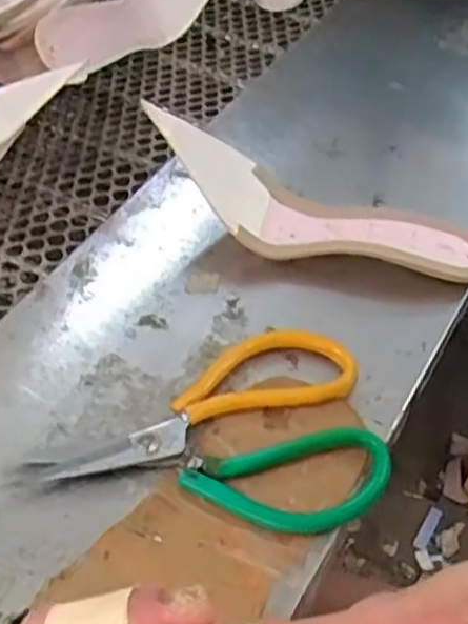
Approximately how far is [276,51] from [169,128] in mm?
259

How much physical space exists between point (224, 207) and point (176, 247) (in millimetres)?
43

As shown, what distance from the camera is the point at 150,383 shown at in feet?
1.382

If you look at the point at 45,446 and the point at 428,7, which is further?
the point at 428,7

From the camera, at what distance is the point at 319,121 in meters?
0.578

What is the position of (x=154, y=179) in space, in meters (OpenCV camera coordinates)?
(-0.057, -0.095, 0.540)

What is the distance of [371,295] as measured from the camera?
0.475m

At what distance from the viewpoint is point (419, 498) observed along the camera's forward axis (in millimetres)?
1127

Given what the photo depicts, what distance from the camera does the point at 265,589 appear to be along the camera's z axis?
1.129 feet

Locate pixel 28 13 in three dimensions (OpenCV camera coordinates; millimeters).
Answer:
(-181, -265, 677)

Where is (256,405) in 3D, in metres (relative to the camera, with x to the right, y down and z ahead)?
(0.012, 0.051, 0.402)

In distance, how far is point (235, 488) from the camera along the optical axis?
14.70 inches

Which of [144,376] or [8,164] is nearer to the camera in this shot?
[144,376]

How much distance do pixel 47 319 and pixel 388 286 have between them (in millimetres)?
211

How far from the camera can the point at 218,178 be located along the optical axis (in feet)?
1.581

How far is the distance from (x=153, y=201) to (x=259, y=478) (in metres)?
0.227

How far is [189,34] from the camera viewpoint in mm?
701

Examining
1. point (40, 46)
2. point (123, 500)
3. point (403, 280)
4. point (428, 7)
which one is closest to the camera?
point (123, 500)

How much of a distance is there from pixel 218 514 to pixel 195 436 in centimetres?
4.5

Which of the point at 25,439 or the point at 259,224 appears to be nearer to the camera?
the point at 25,439

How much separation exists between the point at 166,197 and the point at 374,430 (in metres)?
0.226

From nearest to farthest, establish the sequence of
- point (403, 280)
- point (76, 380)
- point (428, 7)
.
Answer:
point (76, 380) → point (403, 280) → point (428, 7)

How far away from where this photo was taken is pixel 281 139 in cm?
56.5
